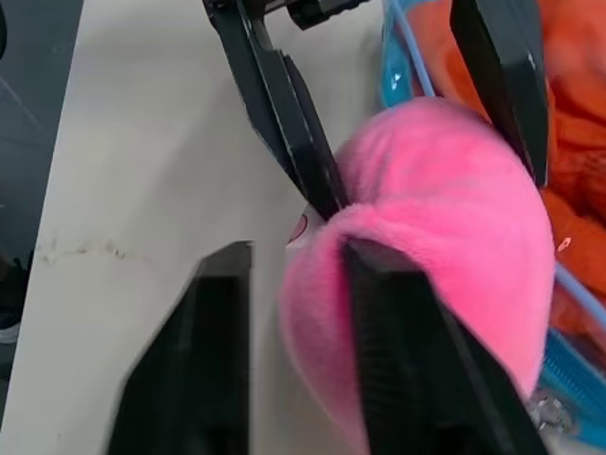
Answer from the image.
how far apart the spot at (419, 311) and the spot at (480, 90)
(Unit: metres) 0.086 m.
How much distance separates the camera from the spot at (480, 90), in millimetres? 137 mm.
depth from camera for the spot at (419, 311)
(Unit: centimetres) 7.1 cm.
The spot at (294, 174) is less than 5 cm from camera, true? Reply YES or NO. NO.
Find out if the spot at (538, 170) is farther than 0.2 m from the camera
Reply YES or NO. NO.
